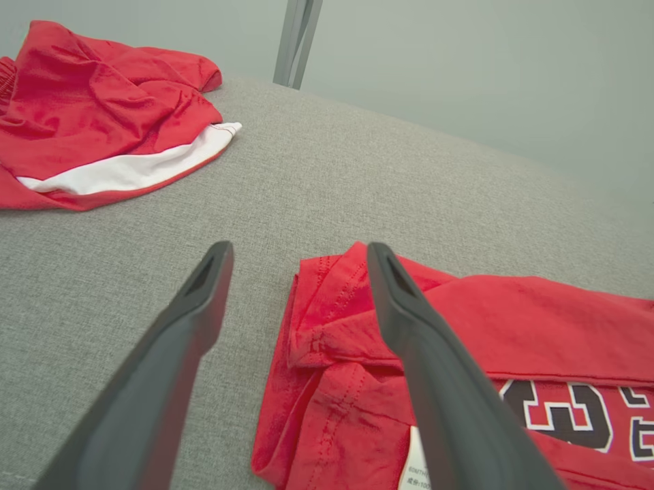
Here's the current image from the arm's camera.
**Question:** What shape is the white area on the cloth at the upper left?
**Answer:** A curved, tapering strip

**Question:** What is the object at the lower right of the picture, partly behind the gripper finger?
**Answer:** It is a folded red piece of fabric with black and white block markings.

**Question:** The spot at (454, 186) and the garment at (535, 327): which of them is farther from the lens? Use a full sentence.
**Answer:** Of the spot at (454, 186) and the garment at (535, 327), the more remote from the camera is the spot at (454, 186).

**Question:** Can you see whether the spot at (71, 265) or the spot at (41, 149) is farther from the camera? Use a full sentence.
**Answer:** Measured from the camera, the farther of the spot at (71, 265) and the spot at (41, 149) is the spot at (41, 149).

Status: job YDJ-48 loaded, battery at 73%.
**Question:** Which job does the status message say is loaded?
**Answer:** YDJ-48

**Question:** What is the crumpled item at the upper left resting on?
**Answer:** A grey surface

